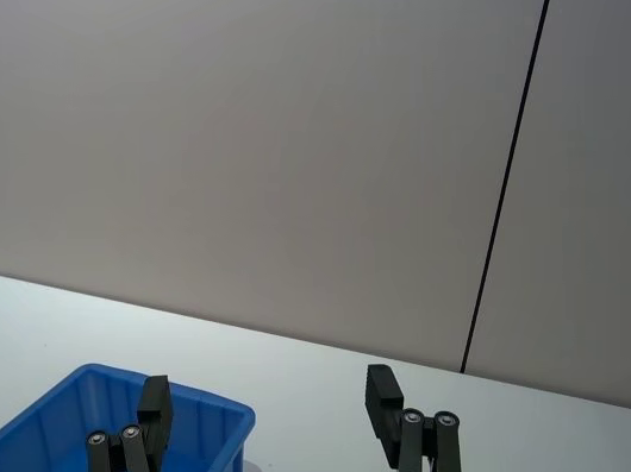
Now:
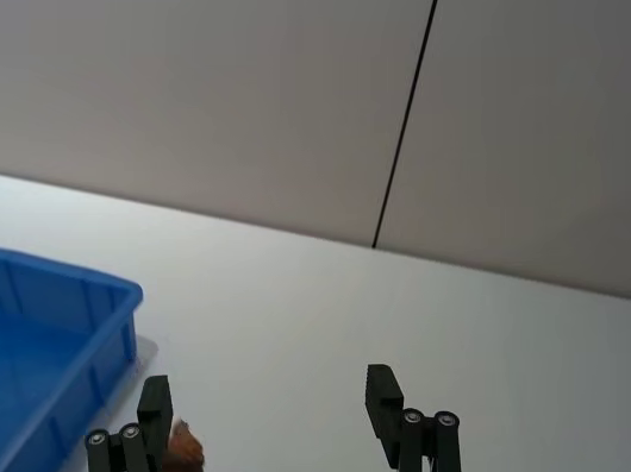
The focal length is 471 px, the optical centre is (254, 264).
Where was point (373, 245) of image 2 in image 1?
[461, 370]
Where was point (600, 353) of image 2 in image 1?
out of view
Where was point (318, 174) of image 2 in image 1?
[403, 301]
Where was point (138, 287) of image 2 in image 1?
[250, 410]
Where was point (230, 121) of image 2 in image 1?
[319, 253]
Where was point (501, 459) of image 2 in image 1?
out of view
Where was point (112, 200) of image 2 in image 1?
[203, 323]
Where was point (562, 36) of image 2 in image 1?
out of view
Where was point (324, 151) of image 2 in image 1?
[409, 280]
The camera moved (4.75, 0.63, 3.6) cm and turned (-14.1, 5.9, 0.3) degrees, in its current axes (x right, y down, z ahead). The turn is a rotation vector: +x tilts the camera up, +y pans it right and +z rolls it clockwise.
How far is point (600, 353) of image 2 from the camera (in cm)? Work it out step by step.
Match in image 1: out of view, so can't triangulate
Estimated depth ≈ 44.6 cm
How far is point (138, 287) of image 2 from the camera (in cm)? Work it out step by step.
Match in image 1: (250, 410)
Lens distortion: small
Without the rotation = (250, 410) rotated by (14.1, -5.9, -0.3) degrees = (203, 290)
Shift in x = 203 - 138 = 65 px
Pixels from centre = 203 - 254 = -51 px
Depth = (focal length · move right - pixels from centre · move ahead) / shift = (471 · 4.75 - (-51) · 3.6) / 65 = (2237.25 - (-183.6)) / 65 = 2420.85 / 65 = 37.2 cm
